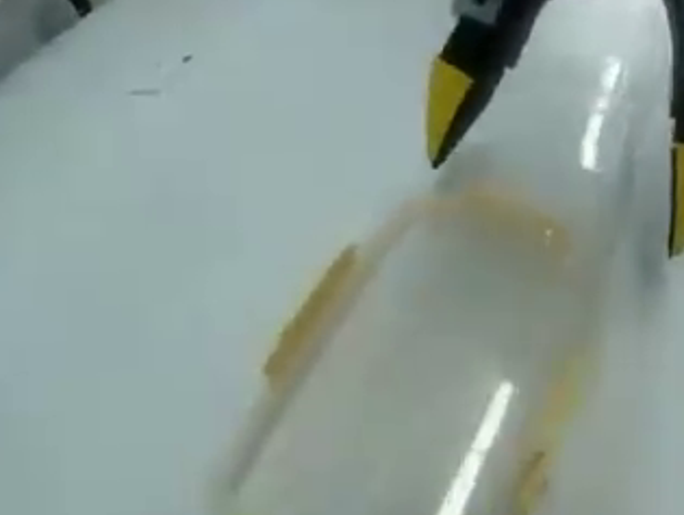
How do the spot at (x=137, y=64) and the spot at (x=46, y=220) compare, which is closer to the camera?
The spot at (x=46, y=220), I think.

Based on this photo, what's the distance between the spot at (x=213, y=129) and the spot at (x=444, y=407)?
Estimated: 24.9 cm.

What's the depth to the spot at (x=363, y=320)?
Roughly 19.6 cm.

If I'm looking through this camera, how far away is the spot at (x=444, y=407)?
It's 16.6 cm away.

